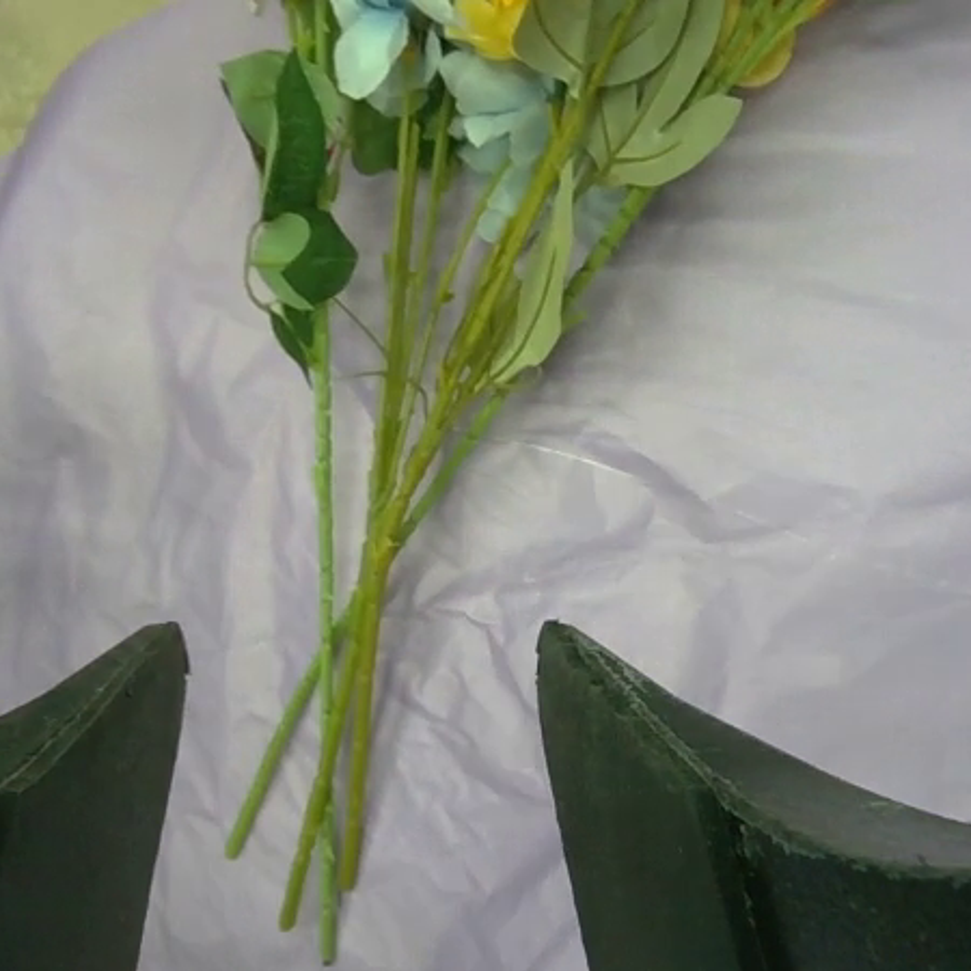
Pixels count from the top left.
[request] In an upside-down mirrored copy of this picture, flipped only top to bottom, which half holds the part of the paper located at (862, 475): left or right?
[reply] right
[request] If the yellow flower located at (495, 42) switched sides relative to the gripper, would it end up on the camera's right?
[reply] no
